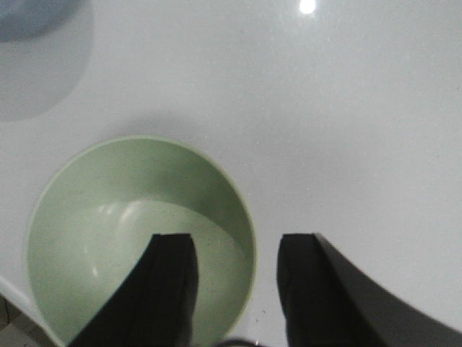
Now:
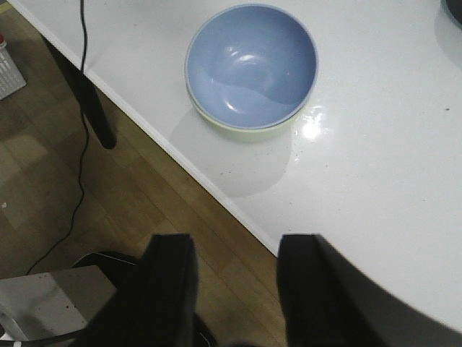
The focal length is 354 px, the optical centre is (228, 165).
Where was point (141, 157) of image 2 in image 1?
hidden
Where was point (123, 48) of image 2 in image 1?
out of view
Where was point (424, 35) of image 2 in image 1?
[460, 11]
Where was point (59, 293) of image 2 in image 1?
out of view
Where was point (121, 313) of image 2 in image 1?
on the gripper
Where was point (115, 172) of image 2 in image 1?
hidden
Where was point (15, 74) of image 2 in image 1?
out of view
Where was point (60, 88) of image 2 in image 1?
out of view
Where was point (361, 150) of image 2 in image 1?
hidden
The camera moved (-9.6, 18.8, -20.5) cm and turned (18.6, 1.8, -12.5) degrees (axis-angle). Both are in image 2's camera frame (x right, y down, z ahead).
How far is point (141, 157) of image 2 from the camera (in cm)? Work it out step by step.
Match in image 1: hidden, so can't triangulate
Depth ~ 121.2 cm
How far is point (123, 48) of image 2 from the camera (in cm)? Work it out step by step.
Match in image 1: out of view, so can't triangulate
Depth ~ 47.1 cm
